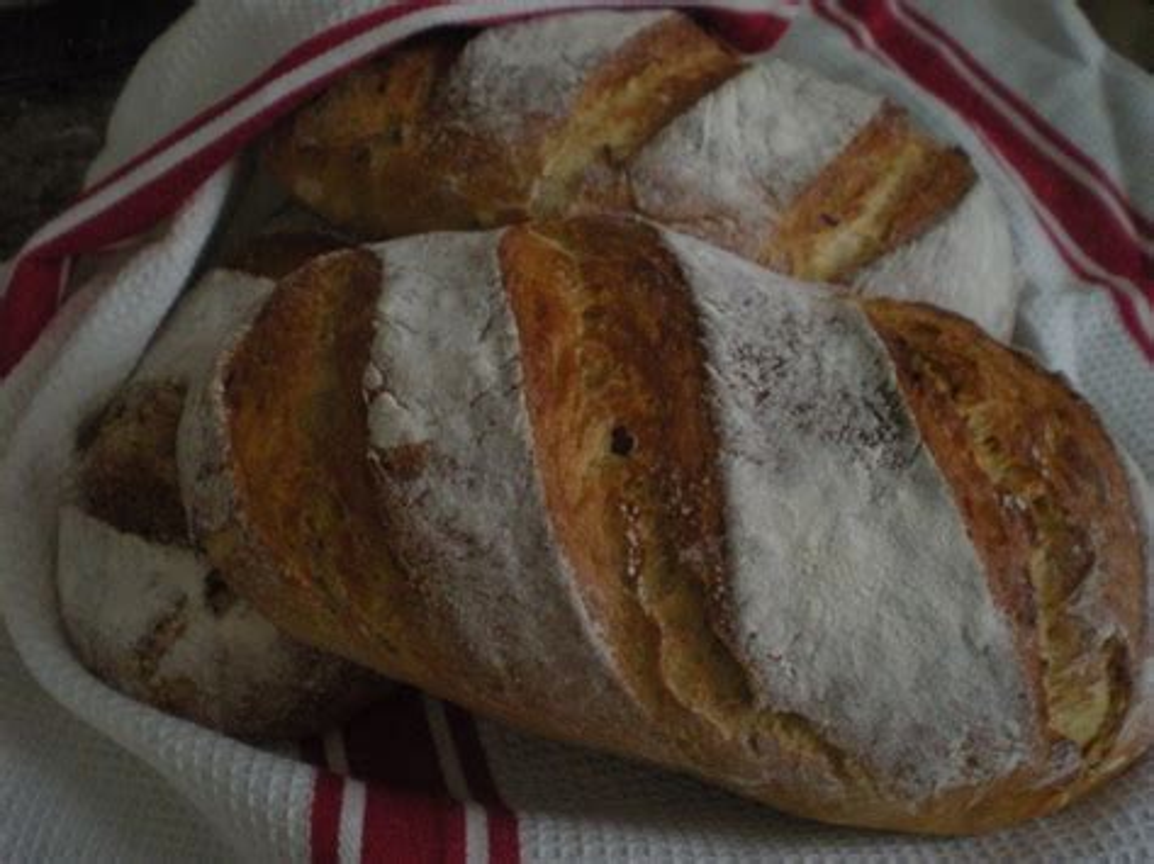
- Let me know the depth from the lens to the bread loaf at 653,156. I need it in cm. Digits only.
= 73.4
